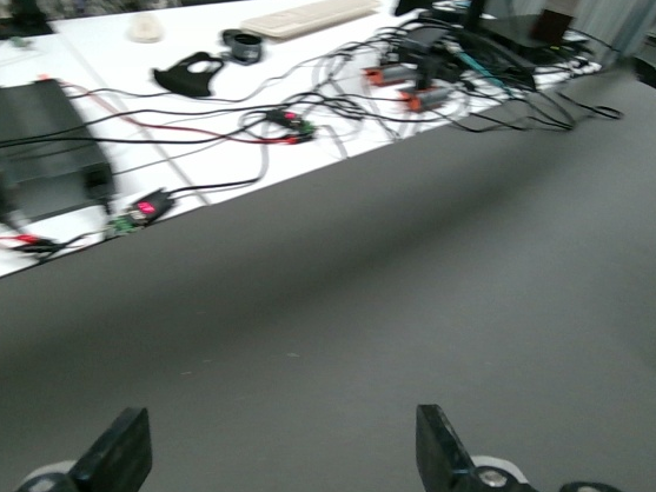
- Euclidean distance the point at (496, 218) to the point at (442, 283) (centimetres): 18
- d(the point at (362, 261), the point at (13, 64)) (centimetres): 74
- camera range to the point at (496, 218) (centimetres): 68
